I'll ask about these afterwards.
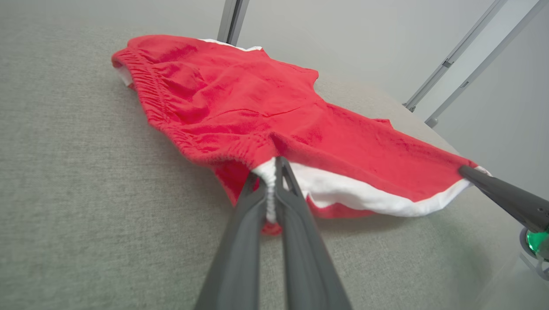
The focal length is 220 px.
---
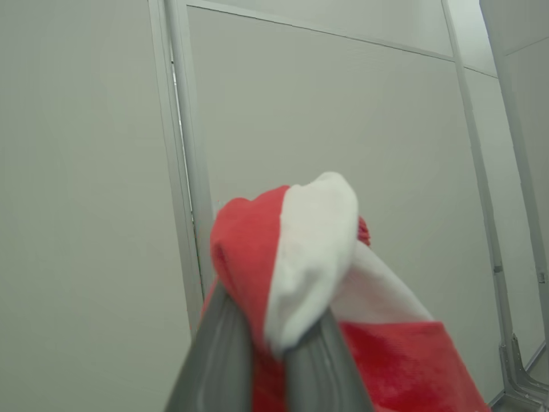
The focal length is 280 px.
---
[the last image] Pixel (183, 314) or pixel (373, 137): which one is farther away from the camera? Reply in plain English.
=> The more distant is pixel (373, 137).
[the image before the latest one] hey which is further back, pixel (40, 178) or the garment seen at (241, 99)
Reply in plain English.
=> Farther: the garment seen at (241, 99)
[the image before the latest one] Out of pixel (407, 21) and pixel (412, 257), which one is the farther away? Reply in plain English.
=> Pixel (407, 21).
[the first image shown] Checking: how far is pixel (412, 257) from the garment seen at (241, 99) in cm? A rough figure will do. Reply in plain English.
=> 22 centimetres
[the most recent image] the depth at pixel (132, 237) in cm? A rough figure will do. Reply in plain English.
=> Depth: 46 centimetres.
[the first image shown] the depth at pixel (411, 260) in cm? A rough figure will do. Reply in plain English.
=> I'd say 20 centimetres.
